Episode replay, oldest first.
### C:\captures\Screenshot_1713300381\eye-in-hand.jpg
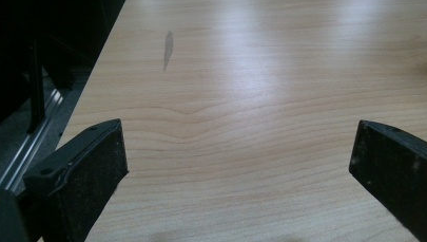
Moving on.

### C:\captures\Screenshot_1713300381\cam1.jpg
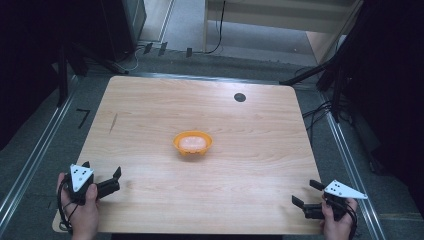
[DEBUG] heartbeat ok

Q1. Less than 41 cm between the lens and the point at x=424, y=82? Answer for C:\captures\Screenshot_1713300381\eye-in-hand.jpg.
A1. Yes

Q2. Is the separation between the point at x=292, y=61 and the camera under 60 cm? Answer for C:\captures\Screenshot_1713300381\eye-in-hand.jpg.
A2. Yes

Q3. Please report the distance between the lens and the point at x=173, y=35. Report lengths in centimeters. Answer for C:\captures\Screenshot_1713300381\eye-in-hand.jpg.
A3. Approx. 31.1 cm

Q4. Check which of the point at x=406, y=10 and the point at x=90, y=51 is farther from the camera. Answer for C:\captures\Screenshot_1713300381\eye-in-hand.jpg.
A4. The point at x=90, y=51

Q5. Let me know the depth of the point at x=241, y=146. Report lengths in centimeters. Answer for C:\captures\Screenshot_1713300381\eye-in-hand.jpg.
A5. Approx. 17.4 cm

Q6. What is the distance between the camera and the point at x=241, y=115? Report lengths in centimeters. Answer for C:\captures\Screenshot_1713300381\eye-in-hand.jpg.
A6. Approx. 19.8 cm

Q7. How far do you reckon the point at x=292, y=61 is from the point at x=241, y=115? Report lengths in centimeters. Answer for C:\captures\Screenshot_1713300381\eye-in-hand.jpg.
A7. Approx. 10.9 cm

